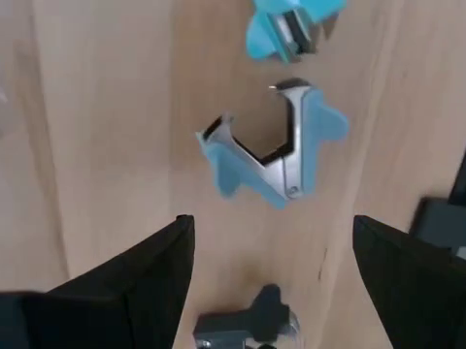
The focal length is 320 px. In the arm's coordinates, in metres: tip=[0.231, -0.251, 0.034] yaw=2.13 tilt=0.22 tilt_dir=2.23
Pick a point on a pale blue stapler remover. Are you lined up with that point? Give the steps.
Pale blue stapler remover: pixel (279, 174)
Going straight down, the gripper lands at: (250, 191)
Gap right in the picture ≈ 0.008 m
Gap up in the picture ≈ 0.013 m
Picture right, in the arm's axes = (cos(yaw), sin(yaw)) = (cos(2.13), sin(2.13)) = (-0.531, 0.848)
Picture up, in the arm's axes = (-sin(yaw), cos(yaw)) = (-0.848, -0.531)
Move = gap right * picture right + gap up * picture up = 0.008 * (-0.531, 0.848) + 0.013 * (-0.848, -0.531) = (-0.015, 0.000) m
Goal = tip + move = (0.231, -0.251) + (-0.015, 0.000) = (0.216, -0.251) m
Distance to move = sqrt((-0.015)^2 + 0.000^2) = 0.015 m
Lined up (within 0.02 m)? 0.015 < 0.02, so yes
